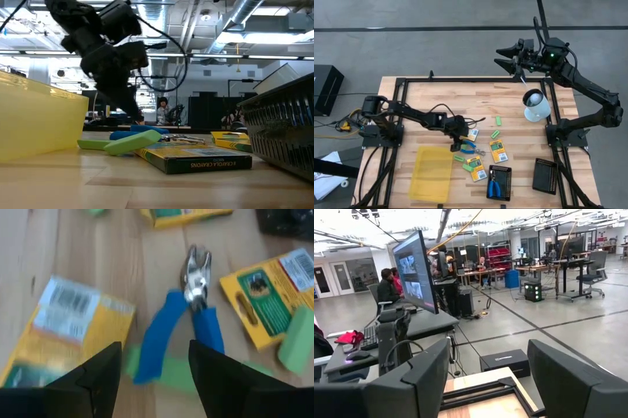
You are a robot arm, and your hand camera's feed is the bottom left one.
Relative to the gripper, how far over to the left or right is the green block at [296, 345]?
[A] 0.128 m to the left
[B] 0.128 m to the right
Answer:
[B] 0.128 m to the right
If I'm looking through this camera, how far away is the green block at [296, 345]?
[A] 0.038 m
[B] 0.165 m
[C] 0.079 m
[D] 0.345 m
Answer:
[B] 0.165 m
